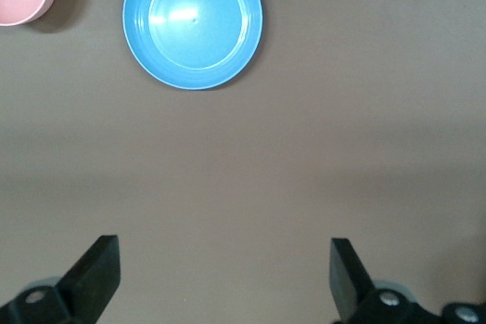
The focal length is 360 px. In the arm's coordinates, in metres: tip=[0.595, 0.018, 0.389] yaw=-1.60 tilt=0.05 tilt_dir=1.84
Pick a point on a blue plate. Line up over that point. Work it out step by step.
Blue plate: pixel (192, 7)
Where the gripper would land: (254, 121)
Error right in the image ~ -0.088 m
Error up in the image ~ 0.169 m
Image right, in the arm's axes = (cos(yaw), sin(yaw)) = (cos(-1.60), sin(-1.60)) = (-0.029, -1.000)
Image up, in the arm's axes = (-sin(yaw), cos(yaw)) = (1.000, -0.029)
Move = error right * image right + error up * image up = -0.088 * (-0.029, -1.000) + 0.169 * (1.000, -0.029) = (0.172, 0.083) m
Goal = tip + move = (0.595, 0.018) + (0.172, 0.083) = (0.767, 0.101) m
Length of the move = sqrt(0.172**2 + 0.083**2) = 0.191 m
Already lined up (within 0.02 m)? 0.191 >= 0.02, so no
